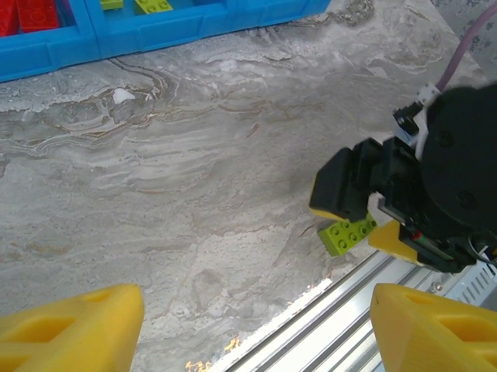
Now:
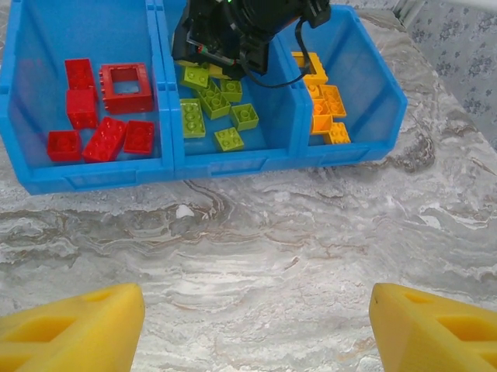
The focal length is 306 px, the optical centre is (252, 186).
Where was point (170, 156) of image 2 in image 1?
[85, 18]
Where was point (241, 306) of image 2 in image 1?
[211, 179]
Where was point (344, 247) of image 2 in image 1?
[301, 107]
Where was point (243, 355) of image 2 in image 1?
[224, 223]
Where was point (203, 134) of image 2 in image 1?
[120, 4]
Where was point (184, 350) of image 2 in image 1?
[163, 231]
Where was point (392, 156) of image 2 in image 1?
[333, 11]
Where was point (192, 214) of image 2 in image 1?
[133, 97]
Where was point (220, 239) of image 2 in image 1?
[171, 119]
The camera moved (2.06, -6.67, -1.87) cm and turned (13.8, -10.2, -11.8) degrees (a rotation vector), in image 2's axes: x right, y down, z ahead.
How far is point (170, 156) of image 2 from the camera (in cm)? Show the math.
Match in image 1: (85, 18)
Lens distortion: small
Without the rotation = (85, 18) rotated by (-13.8, 10.2, 11.8) degrees = (186, 91)
Disparity in y = 91 - 156 = -65 px
Pixels from centre = 91 - 186 = -95 px
Depth = (focal length · move down - pixels from centre · move ahead) / disparity = (306 · (-6.67) - (-95) · (-1.87)) / (-65) = (-2041.02 - 177.65) / (-65) = -2218.67 / (-65) = 34.1 cm
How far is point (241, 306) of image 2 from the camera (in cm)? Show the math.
Match in image 1: (211, 179)
Lens distortion: small
Without the rotation = (211, 179) rotated by (-13.8, 10.2, 11.8) degrees = (260, 250)
Disparity in y = 250 - 306 = -56 px
Pixels from centre = 250 - 186 = 64 px
Depth = (focal length · move down - pixels from centre · move ahead) / disparity = (306 · (-6.67) - 64 · (-1.87)) / (-56) = (-2041.02 - (-119.68)) / (-56) = -1921.34 / (-56) = 34.3 cm
